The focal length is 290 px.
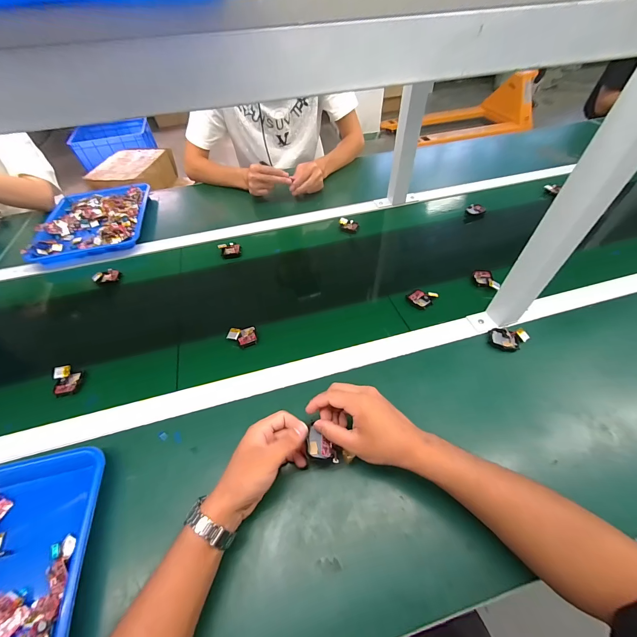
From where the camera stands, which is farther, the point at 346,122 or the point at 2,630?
the point at 346,122

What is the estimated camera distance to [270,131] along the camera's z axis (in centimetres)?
88.2

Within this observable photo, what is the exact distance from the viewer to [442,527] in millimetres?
341

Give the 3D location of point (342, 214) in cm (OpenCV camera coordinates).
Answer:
(6.4, -27.5, 76.6)

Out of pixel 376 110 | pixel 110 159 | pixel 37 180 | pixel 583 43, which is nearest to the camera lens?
pixel 583 43

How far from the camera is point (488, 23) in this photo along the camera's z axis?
8.61 inches

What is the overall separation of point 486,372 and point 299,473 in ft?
1.070

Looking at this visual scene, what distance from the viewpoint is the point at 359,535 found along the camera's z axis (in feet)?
1.117

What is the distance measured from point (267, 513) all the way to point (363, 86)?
1.479ft

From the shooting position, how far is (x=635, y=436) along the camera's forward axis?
15.33 inches

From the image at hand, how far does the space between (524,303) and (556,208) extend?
0.509 feet

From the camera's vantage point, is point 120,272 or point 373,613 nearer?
point 373,613

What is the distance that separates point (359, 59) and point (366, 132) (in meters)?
2.680

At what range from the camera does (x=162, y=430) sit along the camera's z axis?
42.2cm

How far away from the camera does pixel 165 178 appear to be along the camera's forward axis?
79.49 inches

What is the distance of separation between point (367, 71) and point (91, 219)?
2.757 feet

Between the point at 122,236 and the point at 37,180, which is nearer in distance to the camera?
the point at 122,236

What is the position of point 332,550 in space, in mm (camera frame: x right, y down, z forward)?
(16, 266, 333)

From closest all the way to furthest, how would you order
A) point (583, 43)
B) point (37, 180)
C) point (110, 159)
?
point (583, 43), point (37, 180), point (110, 159)

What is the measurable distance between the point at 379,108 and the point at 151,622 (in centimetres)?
288.8

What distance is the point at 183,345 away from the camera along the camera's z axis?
51.9 cm

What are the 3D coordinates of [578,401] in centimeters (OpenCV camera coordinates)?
(37.8, 12.1, 42.2)

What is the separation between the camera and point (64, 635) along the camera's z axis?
28.1 centimetres
